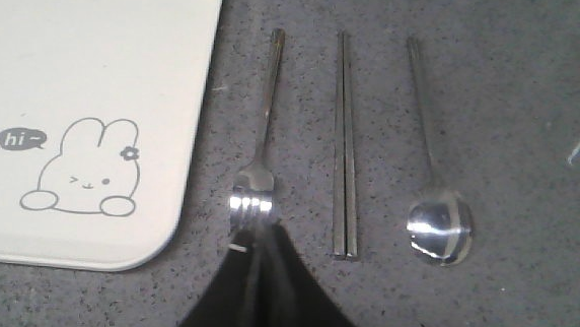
[request] Coming at the spoon at pixel <439, 222> from the side opposite the gripper: is that from the right or left in the image?
[reply] Right
[request] After turning this image a quarter turn clockwise, is the spoon at pixel <439, 222> below or above the fork at pixel <251, 196>?
[reply] Below
